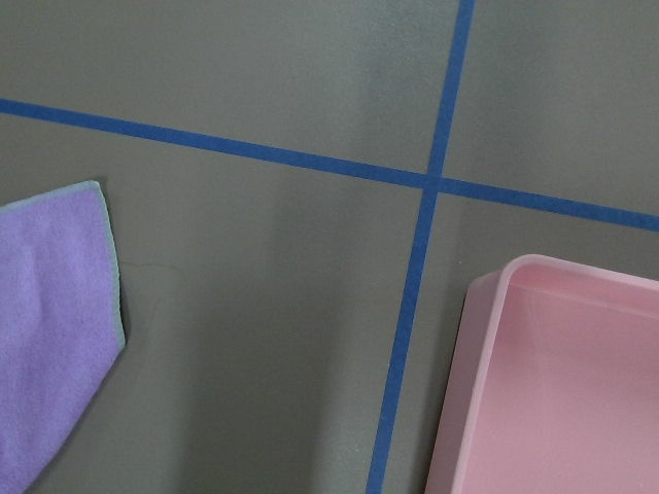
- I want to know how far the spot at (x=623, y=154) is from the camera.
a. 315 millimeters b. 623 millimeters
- a.
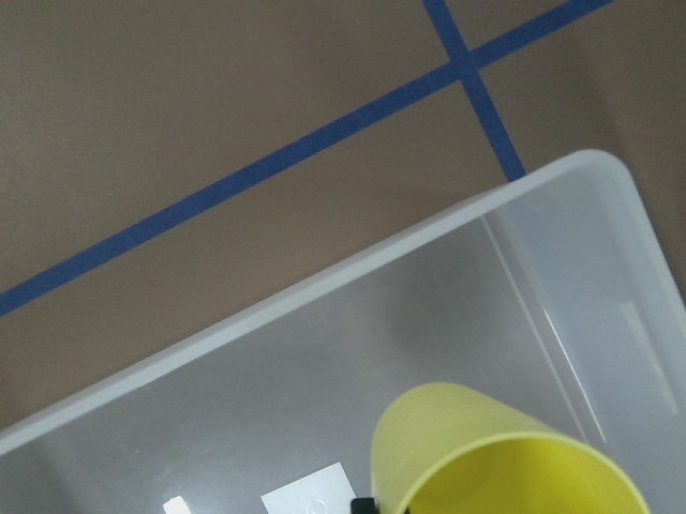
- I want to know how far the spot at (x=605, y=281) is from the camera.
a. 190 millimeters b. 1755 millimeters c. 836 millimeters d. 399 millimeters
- a.
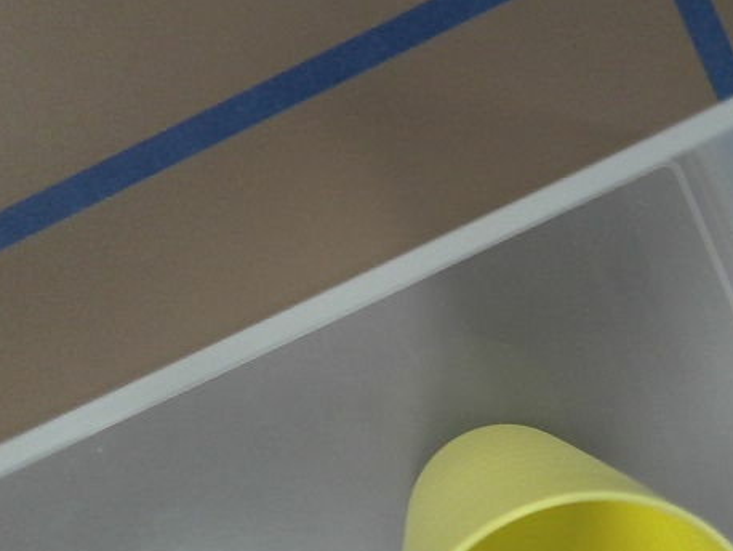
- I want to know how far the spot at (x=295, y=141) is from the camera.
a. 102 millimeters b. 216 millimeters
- b.
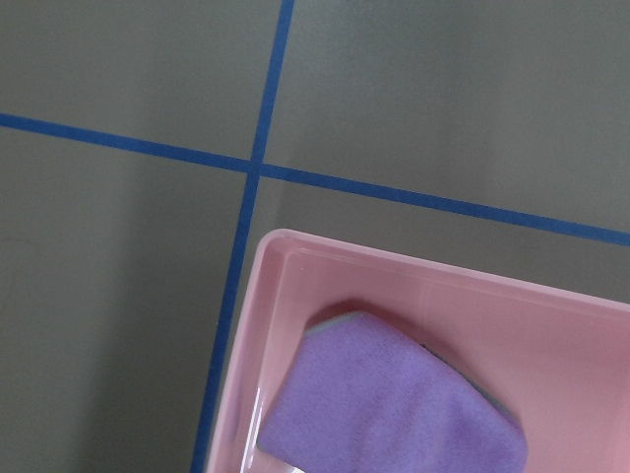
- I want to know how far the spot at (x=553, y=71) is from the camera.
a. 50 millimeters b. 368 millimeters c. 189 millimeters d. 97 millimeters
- b.
